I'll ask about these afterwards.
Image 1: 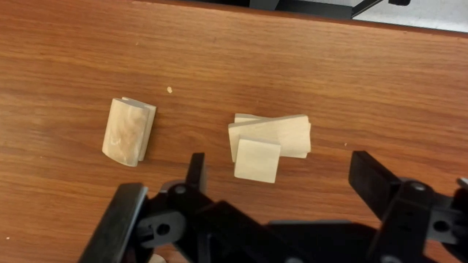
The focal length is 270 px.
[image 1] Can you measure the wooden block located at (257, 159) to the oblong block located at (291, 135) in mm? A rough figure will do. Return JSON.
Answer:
{"value_mm": 35}
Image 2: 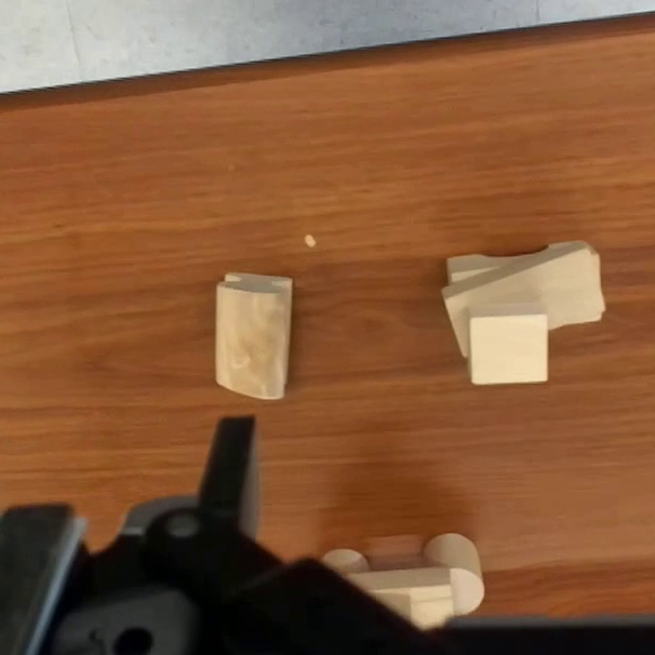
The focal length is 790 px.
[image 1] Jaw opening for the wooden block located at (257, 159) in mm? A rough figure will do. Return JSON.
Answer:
{"value_mm": 34}
